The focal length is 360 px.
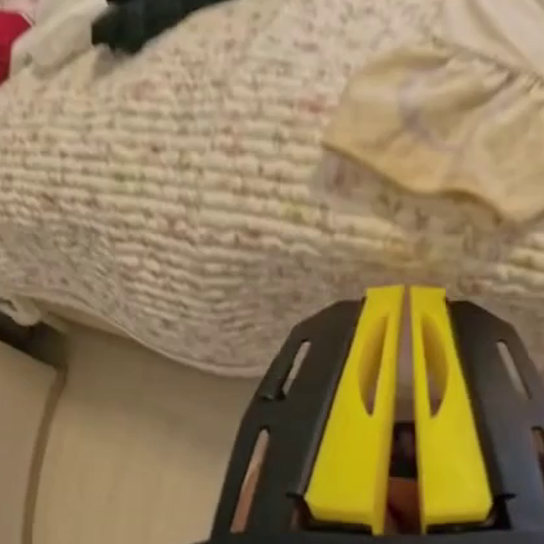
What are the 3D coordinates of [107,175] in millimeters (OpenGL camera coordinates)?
(-102, 56, -215)

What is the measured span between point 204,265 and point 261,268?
0.116 ft

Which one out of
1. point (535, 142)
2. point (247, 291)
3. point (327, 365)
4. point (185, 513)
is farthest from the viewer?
point (185, 513)

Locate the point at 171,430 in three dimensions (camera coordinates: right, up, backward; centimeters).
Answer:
(-21.3, -29.8, -68.9)

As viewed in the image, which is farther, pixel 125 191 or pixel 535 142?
pixel 125 191

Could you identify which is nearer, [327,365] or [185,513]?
[327,365]

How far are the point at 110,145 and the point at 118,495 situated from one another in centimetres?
70.6

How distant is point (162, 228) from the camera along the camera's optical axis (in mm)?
212

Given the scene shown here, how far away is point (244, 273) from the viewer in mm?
207

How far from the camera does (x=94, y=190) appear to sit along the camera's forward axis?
0.221 meters

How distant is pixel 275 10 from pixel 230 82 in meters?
0.074

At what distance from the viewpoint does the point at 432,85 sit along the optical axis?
5.68 inches

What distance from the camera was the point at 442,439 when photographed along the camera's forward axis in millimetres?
64

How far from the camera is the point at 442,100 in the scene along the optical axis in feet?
0.453

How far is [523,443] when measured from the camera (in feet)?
0.182

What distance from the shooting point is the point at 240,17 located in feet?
0.717

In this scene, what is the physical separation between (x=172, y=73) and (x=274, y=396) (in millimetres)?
204

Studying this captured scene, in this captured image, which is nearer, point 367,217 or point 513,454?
point 513,454

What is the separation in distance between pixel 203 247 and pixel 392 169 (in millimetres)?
109

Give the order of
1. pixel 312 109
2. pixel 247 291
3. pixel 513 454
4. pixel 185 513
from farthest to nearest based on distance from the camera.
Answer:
pixel 185 513 > pixel 247 291 > pixel 312 109 > pixel 513 454

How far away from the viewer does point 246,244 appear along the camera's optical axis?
0.629 feet

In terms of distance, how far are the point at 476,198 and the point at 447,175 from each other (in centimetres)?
1.5

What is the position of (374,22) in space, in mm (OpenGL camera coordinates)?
(51, 159, -196)
